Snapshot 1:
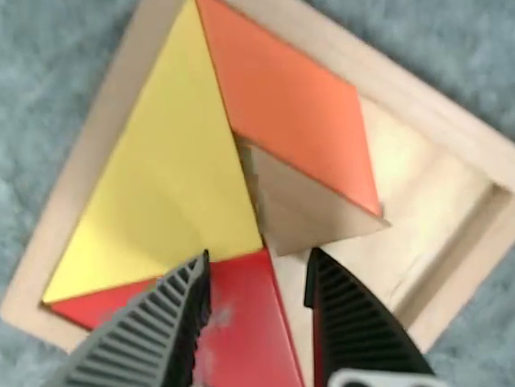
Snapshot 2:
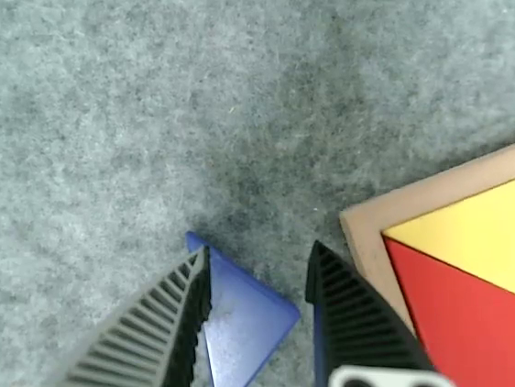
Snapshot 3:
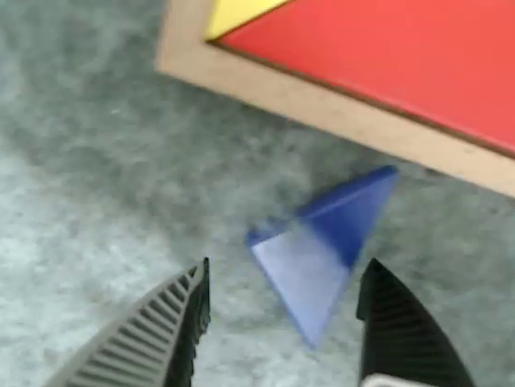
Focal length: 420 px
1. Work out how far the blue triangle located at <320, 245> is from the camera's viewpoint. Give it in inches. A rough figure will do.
Around 5 inches.
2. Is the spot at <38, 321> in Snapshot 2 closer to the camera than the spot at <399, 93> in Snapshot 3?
No.
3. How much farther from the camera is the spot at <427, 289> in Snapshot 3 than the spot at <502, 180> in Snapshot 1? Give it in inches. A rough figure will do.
1 inch.
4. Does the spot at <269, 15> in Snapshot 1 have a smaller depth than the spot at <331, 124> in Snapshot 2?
Yes.
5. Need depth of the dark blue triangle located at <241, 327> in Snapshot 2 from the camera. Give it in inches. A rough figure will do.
Around 5 inches.
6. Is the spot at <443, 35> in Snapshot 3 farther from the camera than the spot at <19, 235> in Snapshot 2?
No.
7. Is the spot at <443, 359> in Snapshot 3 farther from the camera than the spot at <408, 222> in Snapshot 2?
No.
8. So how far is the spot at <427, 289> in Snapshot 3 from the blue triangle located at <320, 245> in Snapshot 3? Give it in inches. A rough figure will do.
Around 2 inches.
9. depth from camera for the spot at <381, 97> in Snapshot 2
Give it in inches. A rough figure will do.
Around 6 inches.
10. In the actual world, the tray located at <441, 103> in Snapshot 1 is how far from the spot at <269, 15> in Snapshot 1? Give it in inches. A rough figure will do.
Around 2 inches.
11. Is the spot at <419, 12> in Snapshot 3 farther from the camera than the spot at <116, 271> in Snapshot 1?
No.
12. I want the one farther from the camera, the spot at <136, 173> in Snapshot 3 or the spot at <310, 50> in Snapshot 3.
The spot at <136, 173> in Snapshot 3.
